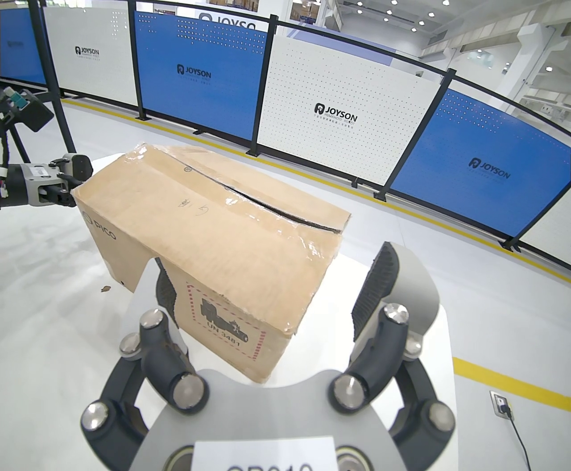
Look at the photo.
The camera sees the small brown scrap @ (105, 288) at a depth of 34 centimeters.
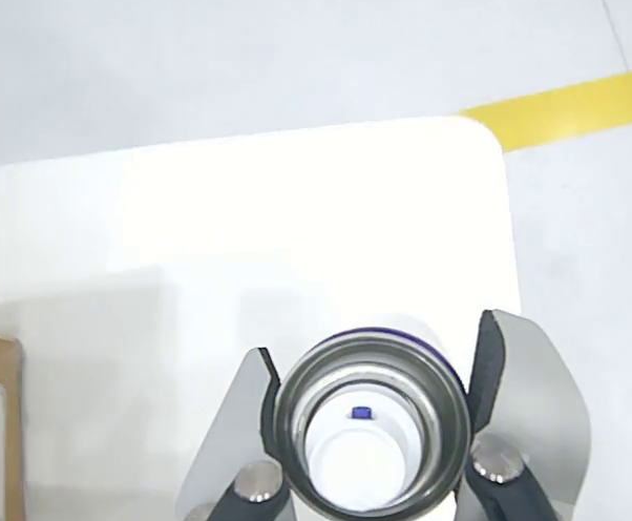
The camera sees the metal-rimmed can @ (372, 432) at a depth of 10 centimeters.
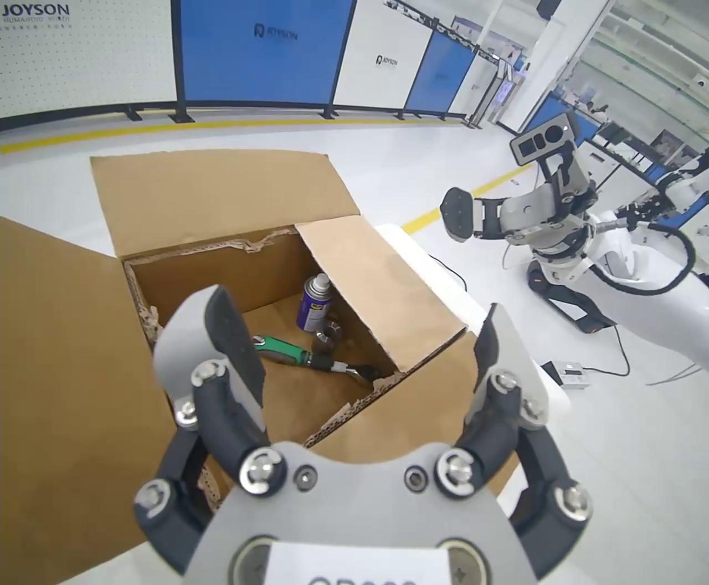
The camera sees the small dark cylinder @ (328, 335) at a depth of 40 centimeters.
